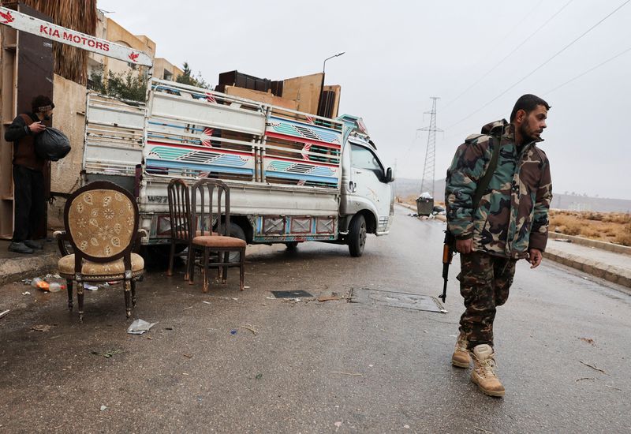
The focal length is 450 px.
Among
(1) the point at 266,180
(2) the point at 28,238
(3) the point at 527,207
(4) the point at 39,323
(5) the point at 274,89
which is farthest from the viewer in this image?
(5) the point at 274,89

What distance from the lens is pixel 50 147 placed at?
5344 millimetres

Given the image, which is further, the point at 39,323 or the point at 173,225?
the point at 173,225

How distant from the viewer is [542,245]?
3322mm

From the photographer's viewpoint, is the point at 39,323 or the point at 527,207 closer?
the point at 527,207

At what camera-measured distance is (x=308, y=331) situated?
4.09 m

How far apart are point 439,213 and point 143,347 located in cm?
2792

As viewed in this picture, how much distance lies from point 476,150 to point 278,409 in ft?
7.06

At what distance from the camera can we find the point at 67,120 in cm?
803

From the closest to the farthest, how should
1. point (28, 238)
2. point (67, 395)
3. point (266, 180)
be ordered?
point (67, 395), point (28, 238), point (266, 180)

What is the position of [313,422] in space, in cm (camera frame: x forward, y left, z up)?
(249, 1, -113)

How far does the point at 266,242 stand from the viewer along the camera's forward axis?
709 centimetres

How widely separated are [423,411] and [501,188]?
158 centimetres

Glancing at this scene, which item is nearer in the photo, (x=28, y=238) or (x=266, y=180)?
(x=28, y=238)

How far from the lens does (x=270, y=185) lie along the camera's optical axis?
6816 mm

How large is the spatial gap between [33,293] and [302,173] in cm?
407

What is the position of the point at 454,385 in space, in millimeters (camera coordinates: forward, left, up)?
(3174, -972, -1175)

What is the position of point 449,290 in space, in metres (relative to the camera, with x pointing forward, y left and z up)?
(6.43, -1.90, -1.04)

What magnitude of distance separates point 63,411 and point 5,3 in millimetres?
5688

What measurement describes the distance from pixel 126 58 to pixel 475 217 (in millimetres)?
4729

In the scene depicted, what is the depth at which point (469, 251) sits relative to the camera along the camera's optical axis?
314 centimetres

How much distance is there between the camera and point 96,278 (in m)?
3.94

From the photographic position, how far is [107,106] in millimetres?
7824
